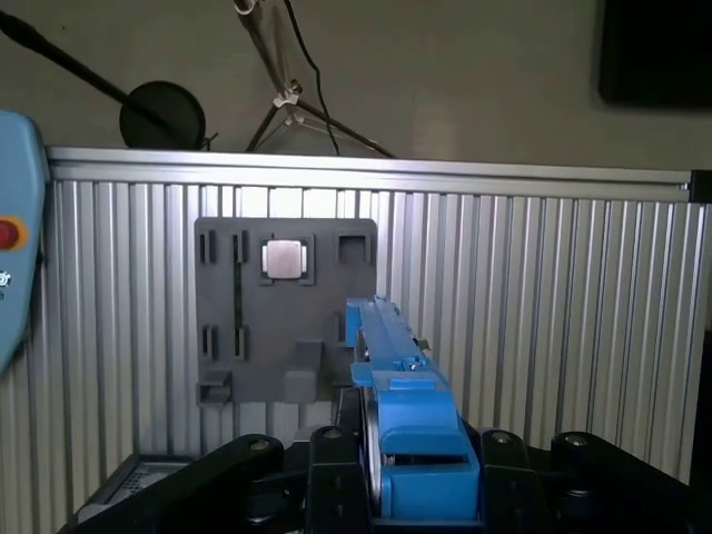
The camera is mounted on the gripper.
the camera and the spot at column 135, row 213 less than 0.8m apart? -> yep
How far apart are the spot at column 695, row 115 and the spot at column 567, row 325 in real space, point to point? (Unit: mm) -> approximately 1267mm
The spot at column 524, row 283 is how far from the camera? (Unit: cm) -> approximately 53cm
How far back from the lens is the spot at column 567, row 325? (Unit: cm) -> approximately 53cm
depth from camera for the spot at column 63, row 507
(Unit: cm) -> approximately 53cm
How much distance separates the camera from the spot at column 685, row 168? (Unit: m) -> approximately 1.36m
